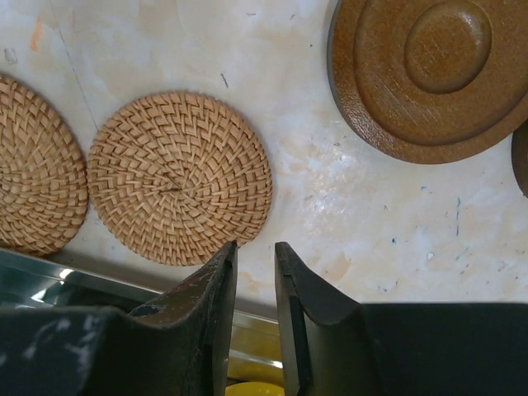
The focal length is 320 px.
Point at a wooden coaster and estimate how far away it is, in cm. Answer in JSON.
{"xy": [427, 74], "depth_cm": 15.4}
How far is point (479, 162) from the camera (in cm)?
17.6
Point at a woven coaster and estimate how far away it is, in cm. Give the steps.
Pixel: (180, 175)
Edges: (99, 214), (257, 139)
Span in the image = √((257 - 99)² + (214 - 139)²) = 175 px
Actual span ≈ 9.7 cm
Depth = focal length × actual span / span in the image = 320 × 9.7 / 175 = 17.7 cm
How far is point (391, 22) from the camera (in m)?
0.144
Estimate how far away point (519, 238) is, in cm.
19.2
